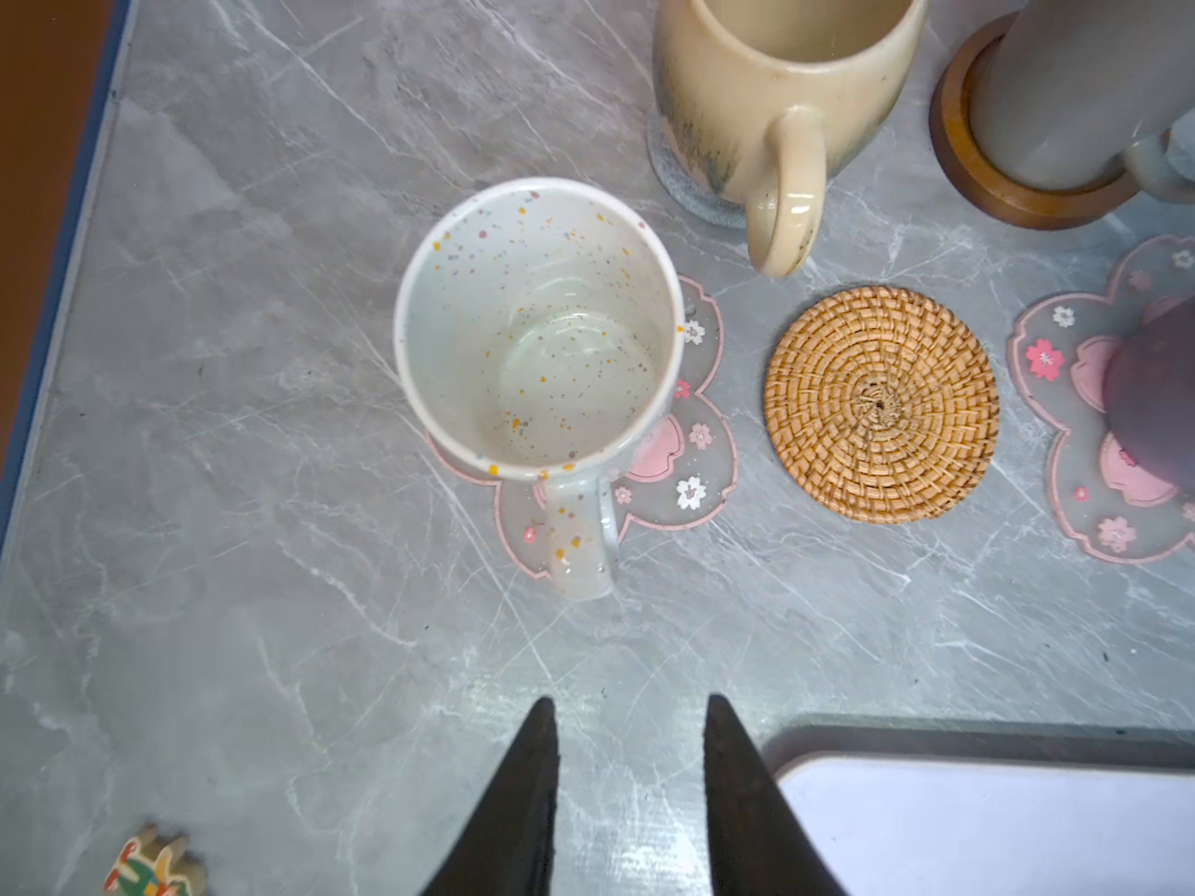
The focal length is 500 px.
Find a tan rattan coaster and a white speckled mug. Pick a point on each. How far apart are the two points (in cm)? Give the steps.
Tan rattan coaster: at (880, 404), depth: about 23.8 cm
White speckled mug: at (537, 334), depth: about 24.6 cm
Gap in the image plane: about 16.8 cm
Depth gap = 24.6 - 23.8 = 0.8 cm
Total distance = sqrt(gap in the image plane^2 + depth gap^2) = sqrt(16.8^2 + 0.8^2) = 16.8 cm
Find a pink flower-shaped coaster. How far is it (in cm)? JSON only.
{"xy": [697, 473], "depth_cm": 24.0}
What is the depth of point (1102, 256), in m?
0.25
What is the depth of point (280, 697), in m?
0.23
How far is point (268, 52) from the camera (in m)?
0.29
